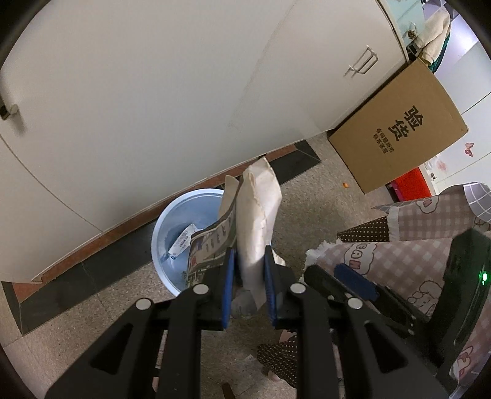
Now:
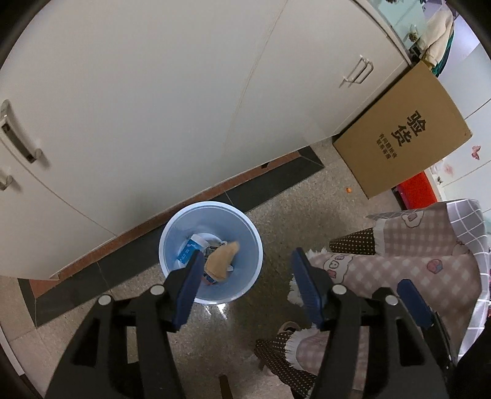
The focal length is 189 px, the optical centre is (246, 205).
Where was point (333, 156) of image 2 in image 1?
[329, 151]
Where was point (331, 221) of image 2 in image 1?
[330, 216]
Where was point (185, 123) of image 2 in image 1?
[191, 92]
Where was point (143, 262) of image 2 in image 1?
[132, 262]
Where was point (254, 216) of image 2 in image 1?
hidden
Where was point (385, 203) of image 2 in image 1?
[380, 199]
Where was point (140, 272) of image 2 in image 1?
[130, 273]
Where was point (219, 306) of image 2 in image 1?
hidden
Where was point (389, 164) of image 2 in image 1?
[386, 159]
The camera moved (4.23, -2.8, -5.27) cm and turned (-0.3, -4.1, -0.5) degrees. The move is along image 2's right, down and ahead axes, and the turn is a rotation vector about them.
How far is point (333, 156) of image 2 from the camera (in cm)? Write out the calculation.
In image 1: (329, 151)
Lens distortion: too large to triangulate
Estimated depth ≈ 105.9 cm
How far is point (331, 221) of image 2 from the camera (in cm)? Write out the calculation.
In image 1: (330, 216)
Lens distortion: too large to triangulate
Estimated depth ≈ 88.5 cm
